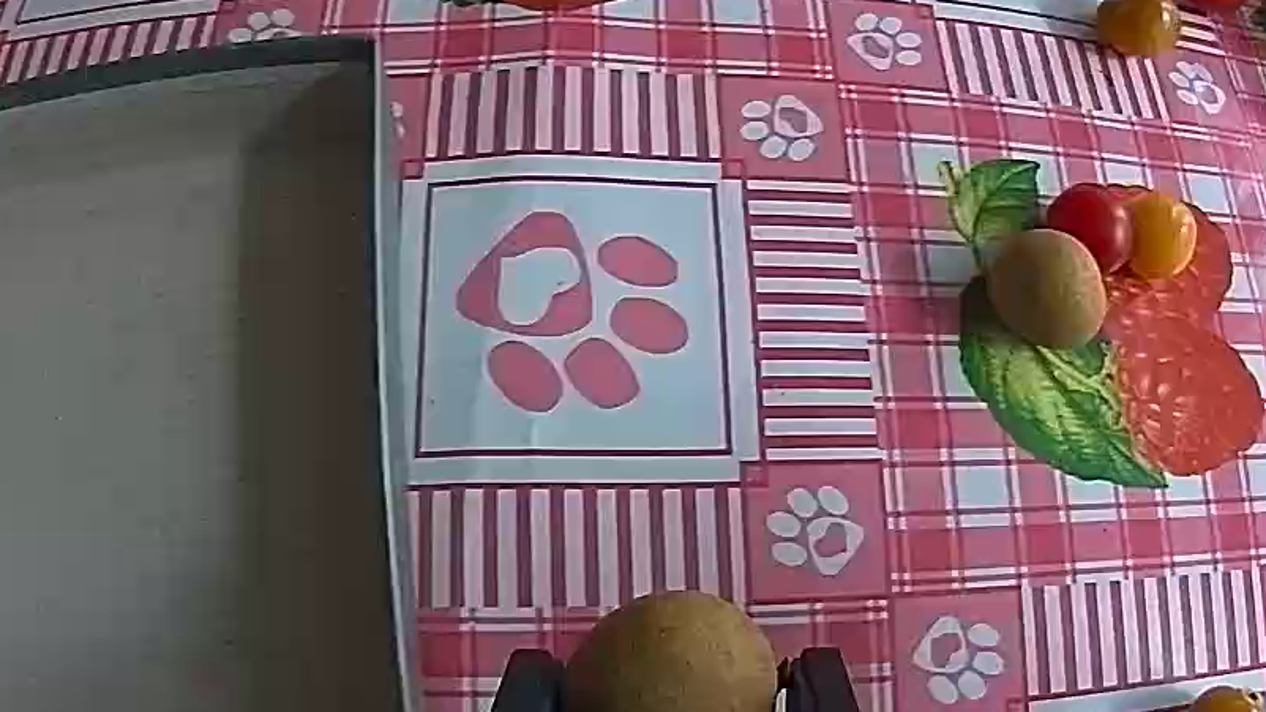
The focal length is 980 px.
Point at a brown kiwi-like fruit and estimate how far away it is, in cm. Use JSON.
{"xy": [671, 676], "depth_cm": 10.7}
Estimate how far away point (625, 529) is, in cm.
19.2
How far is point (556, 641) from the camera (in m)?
0.18
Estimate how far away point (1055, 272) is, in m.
0.19
